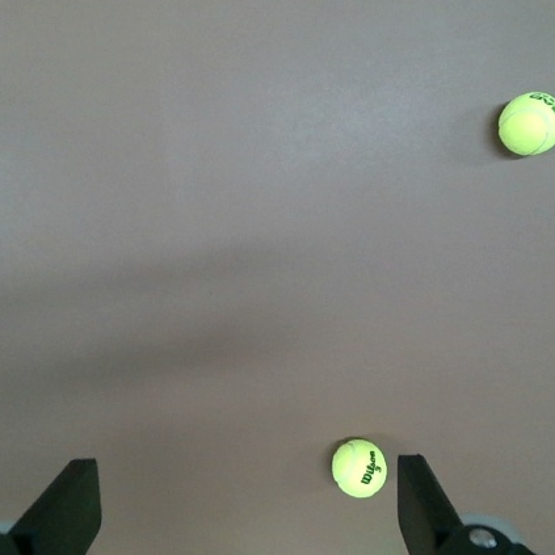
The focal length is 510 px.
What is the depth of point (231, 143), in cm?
59.4
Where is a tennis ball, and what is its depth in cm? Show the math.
Pixel: (532, 122)
Endpoints: (532, 92), (532, 154)
Span in the image = 154 - 92 = 62 px
Actual span ≈ 6.5 cm
Distance from the camera = focal length · actual span / span in the image = 510 · 6.5 / 62 = 53.5 cm
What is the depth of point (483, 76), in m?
0.578
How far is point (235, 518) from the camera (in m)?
0.693
